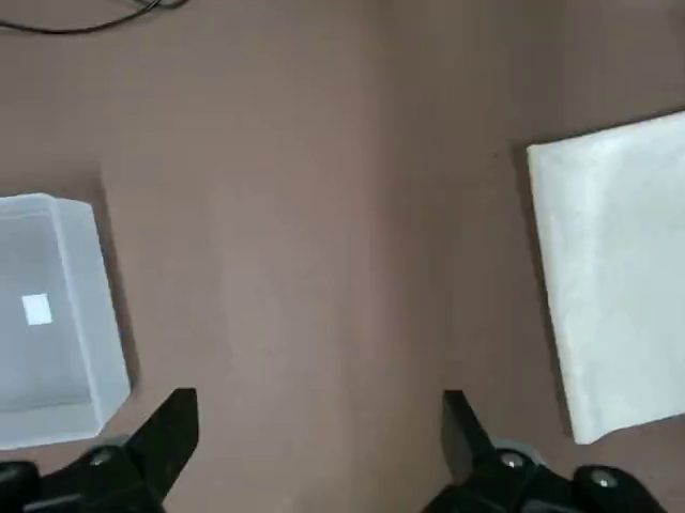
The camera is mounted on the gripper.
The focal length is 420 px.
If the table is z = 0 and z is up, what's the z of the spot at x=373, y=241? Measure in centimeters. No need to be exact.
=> 0 centimetres
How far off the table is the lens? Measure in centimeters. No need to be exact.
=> 62 centimetres
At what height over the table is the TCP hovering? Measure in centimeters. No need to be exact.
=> 47 centimetres
